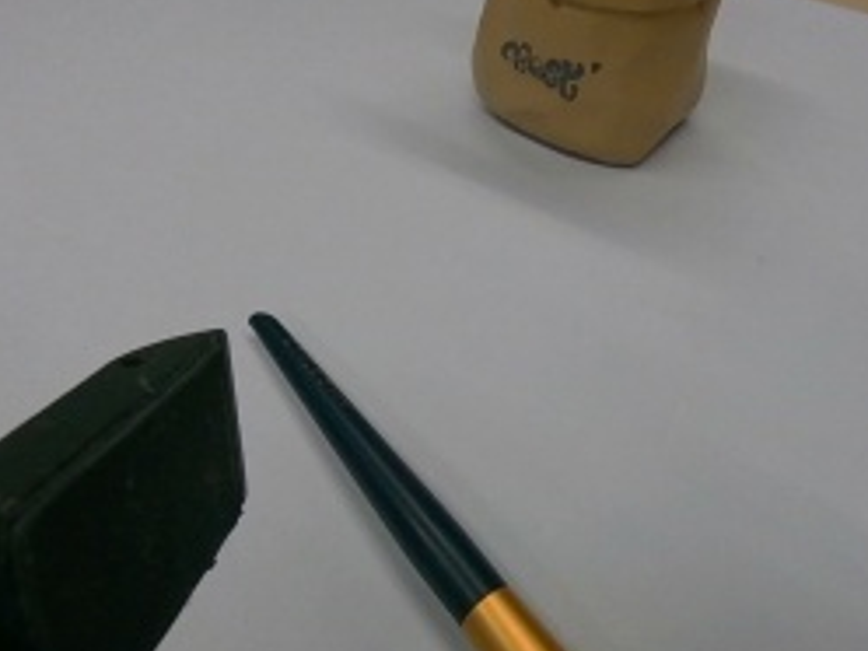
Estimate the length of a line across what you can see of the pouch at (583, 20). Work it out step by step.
Physical span ≈ 7.5 cm
Endpoints: (485, 9), (707, 34)
Span in pixels = √((707 − 485)² + (34 − 9)²) = 223 px
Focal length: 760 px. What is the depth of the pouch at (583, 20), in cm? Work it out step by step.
Depth = focal length × physical span ÷ span in pixels = 760 × 7.5 ÷ 223 = 25.6 cm
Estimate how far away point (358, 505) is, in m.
0.18
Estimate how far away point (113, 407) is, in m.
0.07
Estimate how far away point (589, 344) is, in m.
0.21
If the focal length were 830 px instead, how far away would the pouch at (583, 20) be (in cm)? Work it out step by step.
Depth = focal length × physical span ÷ span in pixels = 830 × 7.5 ÷ 223 = 27.9 cm
